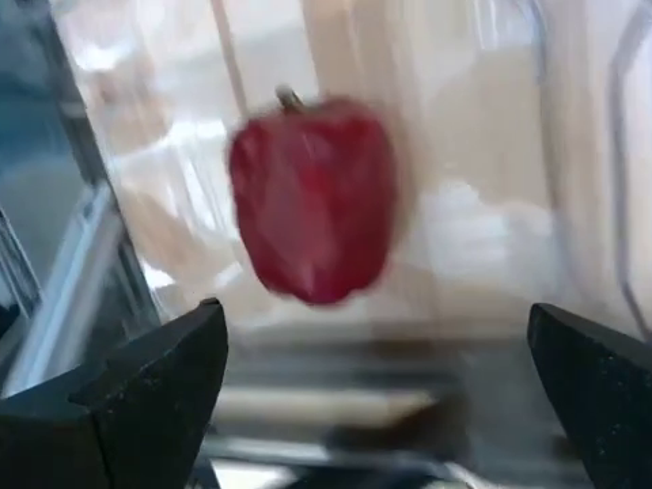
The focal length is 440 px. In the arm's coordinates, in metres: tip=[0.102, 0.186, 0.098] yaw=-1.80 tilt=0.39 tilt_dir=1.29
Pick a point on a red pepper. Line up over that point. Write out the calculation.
Red pepper: pixel (313, 162)
Spot straight below the gripper: (449, 220)
Error right in the image: about -0.035 m
Error up in the image: about 0.032 m
Image right, in the arm's axes = (cos(yaw), sin(yaw)) = (cos(-1.80), sin(-1.80)) = (-0.227, -0.974)
Image up, in the arm's axes = (-sin(yaw), cos(yaw)) = (0.974, -0.227)
Move = error right * image right + error up * image up = -0.035 * (-0.227, -0.974) + 0.032 * (0.974, -0.227) = (0.039, 0.027) m
New position = tip + move = (0.102, 0.186) + (0.039, 0.027) = (0.141, 0.213) m
Length of the move = sqrt(0.039^2 + 0.027^2) = 0.047 m
Already lined up (within 0.02 m)? 0.047 >= 0.02, so no
